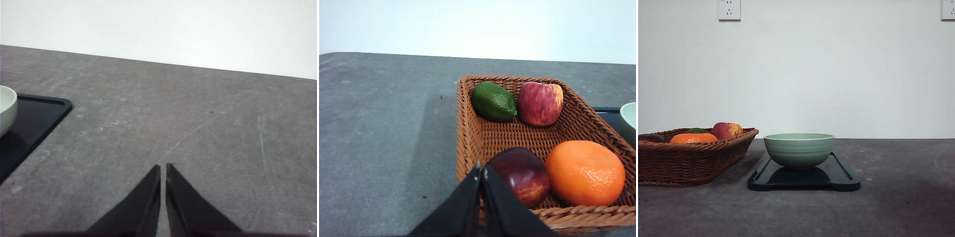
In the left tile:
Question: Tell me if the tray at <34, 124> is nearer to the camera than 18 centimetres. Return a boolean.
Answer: false

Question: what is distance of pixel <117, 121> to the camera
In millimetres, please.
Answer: Around 399 millimetres.

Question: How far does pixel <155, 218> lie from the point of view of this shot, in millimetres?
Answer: About 96 millimetres.

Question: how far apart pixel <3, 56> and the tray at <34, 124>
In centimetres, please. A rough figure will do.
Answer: 41 centimetres

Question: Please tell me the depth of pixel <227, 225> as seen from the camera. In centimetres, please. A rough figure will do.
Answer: Its depth is about 7 centimetres.

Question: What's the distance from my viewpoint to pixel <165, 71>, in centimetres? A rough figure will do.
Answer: It's roughly 65 centimetres from the lens.

